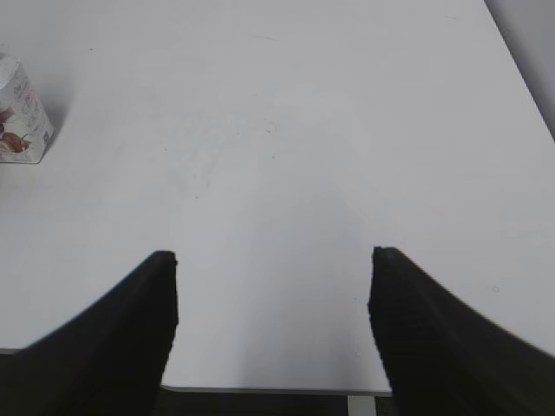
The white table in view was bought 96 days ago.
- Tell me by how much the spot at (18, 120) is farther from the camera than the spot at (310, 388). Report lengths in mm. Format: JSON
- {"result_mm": 87}
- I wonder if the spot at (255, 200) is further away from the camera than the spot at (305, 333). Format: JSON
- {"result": true}
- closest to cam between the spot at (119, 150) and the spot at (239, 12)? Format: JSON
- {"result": "spot at (119, 150)"}
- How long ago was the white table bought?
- The white table was bought 96 days ago.
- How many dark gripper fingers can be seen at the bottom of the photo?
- Two fingers
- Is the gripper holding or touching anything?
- No, nothing is between the gripper's fingers.
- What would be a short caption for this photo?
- Robot gripper over a nearly bare white tabletop
